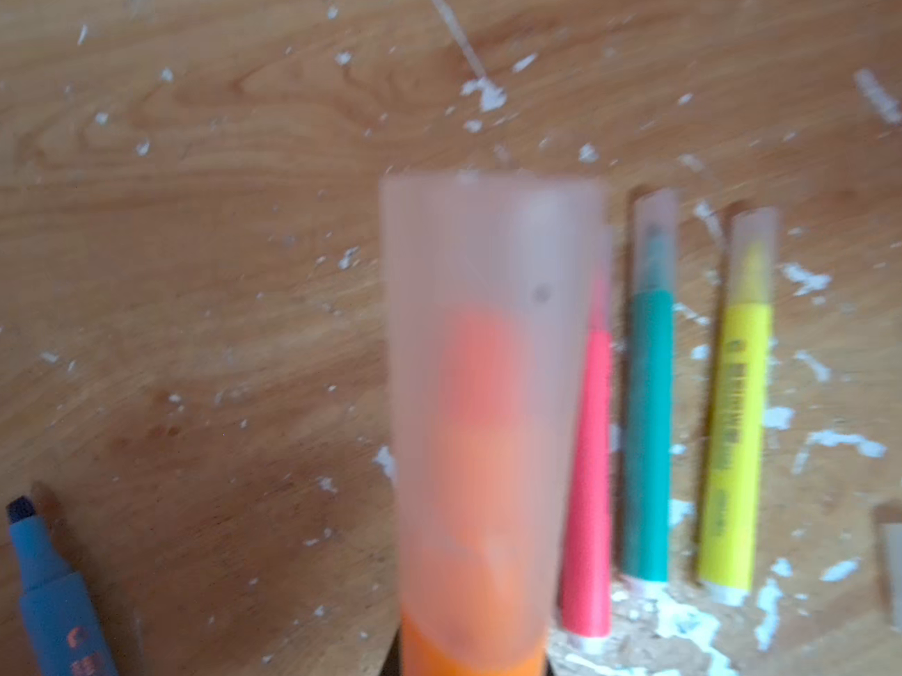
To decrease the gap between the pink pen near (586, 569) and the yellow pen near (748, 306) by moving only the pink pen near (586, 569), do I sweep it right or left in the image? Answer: Right.
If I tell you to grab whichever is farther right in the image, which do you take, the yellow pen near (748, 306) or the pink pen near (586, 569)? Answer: The yellow pen.
